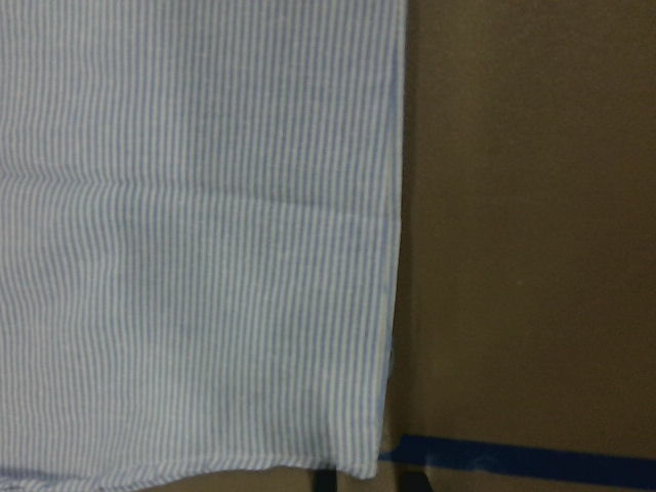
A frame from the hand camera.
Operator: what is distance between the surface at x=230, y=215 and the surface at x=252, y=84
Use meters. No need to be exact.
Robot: About 0.04 m
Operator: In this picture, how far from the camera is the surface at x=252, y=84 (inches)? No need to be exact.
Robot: About 6 in
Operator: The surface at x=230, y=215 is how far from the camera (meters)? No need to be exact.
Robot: About 0.15 m
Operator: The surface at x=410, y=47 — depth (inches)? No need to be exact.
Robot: About 5 in
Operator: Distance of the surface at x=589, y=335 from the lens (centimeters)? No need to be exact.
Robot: About 14 cm
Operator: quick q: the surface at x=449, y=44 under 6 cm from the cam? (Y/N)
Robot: N
